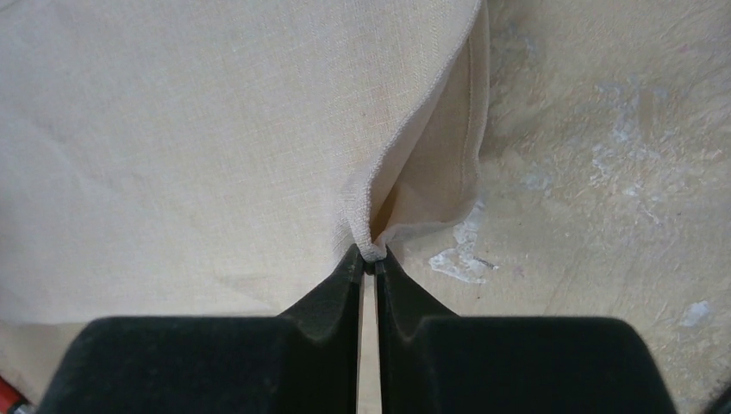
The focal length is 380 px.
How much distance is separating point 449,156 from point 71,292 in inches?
14.15

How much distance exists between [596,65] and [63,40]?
31.7 centimetres

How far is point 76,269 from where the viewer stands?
32.3 cm

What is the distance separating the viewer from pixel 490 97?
0.578 feet

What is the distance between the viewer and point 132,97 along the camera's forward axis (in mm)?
242

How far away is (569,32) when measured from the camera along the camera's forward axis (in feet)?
0.519

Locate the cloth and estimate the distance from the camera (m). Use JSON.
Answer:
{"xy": [215, 129], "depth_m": 0.230}

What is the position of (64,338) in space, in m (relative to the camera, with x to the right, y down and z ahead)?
(-0.306, 0.124, 0.367)

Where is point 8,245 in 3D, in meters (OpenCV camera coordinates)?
(-0.339, 0.030, 0.344)

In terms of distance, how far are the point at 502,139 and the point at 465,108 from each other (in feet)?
0.077

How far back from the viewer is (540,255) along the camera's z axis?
0.193 meters

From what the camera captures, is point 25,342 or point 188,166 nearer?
point 188,166

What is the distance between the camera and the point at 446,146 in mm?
189

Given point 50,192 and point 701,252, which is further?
point 50,192

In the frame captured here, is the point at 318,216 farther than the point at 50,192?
No

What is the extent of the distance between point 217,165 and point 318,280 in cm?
9.8

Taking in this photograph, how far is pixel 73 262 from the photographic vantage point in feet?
1.054

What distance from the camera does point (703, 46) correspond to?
0.479ft
